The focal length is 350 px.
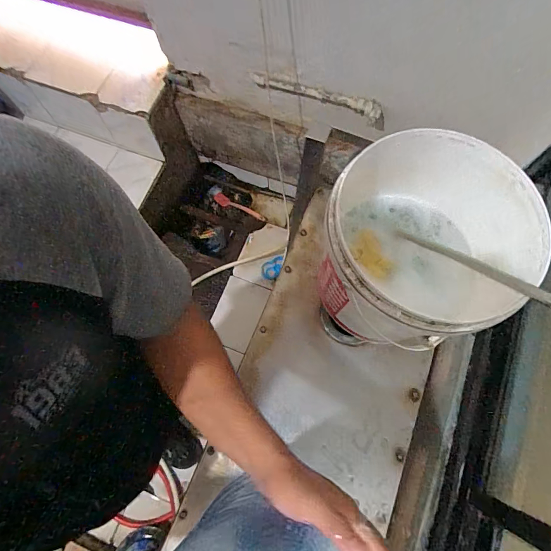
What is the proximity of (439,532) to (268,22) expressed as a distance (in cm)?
118.2

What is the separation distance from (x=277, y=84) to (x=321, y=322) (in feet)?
2.485

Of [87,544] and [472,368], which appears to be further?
[87,544]

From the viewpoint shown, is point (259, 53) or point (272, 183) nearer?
point (259, 53)

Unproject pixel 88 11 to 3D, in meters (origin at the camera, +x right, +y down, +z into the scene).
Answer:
(-0.607, -0.858, 1.144)

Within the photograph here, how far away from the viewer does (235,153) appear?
1.445 metres

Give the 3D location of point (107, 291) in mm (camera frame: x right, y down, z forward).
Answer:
(-370, 36, 776)

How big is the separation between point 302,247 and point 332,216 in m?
0.300

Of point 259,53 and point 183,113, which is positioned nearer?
point 259,53

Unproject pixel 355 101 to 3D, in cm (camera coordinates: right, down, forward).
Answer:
(23.2, -50.5, 102.1)

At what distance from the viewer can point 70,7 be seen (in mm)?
1156

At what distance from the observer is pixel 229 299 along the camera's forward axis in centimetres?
152.8

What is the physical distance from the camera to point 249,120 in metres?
1.270

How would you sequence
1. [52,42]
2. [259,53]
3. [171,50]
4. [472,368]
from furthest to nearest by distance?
[52,42] > [171,50] > [259,53] > [472,368]

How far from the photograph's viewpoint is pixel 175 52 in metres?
1.140

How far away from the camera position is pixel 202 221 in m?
1.687

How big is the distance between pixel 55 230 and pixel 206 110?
76.0 cm

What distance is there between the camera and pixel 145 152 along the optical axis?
1.308 metres

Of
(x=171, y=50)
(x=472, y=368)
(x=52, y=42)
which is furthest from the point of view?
(x=52, y=42)

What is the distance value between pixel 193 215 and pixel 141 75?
2.016 ft

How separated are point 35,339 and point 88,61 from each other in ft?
3.526

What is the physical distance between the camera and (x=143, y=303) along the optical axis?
2.575 feet

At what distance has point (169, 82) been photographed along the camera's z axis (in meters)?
1.221
